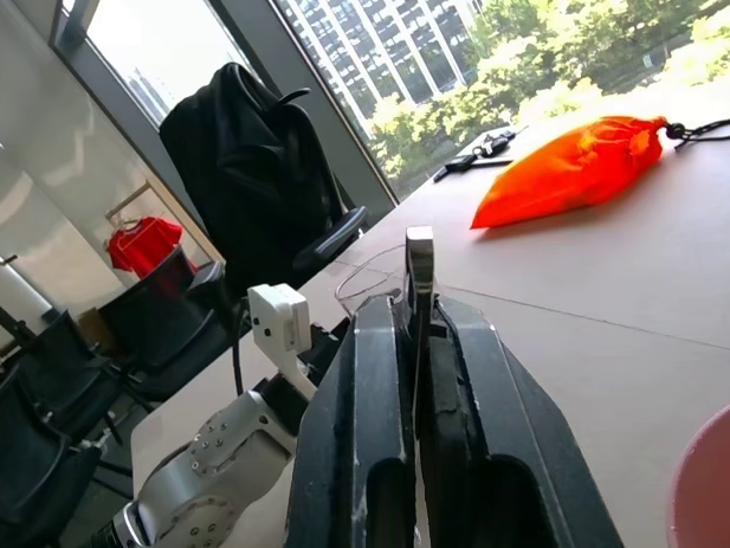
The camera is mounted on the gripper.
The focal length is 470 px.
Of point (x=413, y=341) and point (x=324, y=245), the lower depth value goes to point (x=413, y=341).
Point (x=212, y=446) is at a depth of 0.30 metres.
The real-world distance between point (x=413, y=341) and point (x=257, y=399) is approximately 0.24 metres.
